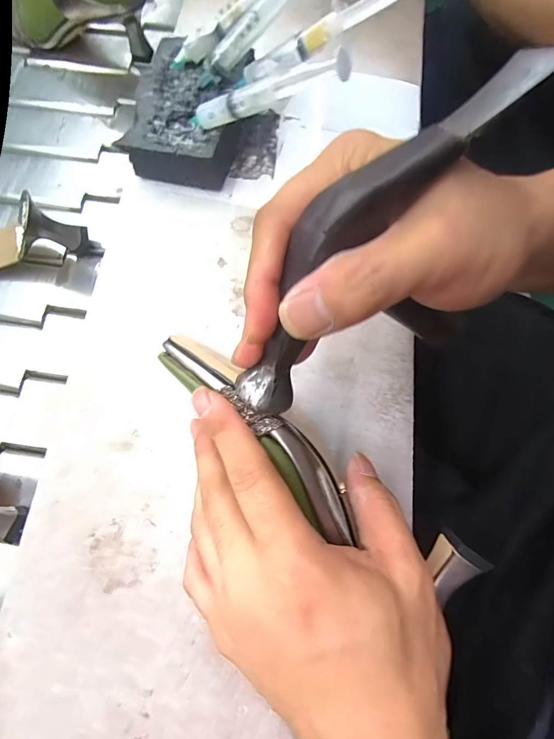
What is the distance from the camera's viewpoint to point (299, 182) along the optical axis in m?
0.14

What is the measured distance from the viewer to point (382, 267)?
0.12 metres

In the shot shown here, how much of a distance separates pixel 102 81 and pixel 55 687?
58.0 cm

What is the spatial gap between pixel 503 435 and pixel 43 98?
0.64 meters

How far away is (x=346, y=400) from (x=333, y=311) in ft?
0.48

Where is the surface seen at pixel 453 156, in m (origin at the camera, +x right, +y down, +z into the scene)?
(0.061, -0.073, 0.126)

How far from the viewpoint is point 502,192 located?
0.14 metres

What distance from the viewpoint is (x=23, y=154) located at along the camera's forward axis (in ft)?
1.29

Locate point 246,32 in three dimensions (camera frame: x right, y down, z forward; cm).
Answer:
(-2.3, -24.8, 26.9)

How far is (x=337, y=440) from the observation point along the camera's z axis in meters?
0.26

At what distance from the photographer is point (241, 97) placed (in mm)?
249

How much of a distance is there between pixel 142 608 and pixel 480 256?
10.35 inches

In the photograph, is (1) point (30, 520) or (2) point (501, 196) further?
(1) point (30, 520)

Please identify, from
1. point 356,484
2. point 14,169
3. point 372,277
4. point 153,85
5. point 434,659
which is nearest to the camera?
point 372,277

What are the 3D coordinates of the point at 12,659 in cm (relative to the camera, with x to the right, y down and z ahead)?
(-15.7, 17.2, 21.7)

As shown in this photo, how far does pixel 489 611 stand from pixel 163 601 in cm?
27.0

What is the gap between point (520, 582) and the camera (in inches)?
11.76

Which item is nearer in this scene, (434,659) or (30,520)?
(434,659)

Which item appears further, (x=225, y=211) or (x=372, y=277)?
(x=225, y=211)

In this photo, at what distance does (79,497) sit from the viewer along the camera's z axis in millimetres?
243

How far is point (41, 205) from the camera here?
1.237 ft

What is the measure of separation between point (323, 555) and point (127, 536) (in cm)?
15.5

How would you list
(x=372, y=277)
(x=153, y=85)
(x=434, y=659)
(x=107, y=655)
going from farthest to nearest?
(x=153, y=85) → (x=107, y=655) → (x=434, y=659) → (x=372, y=277)
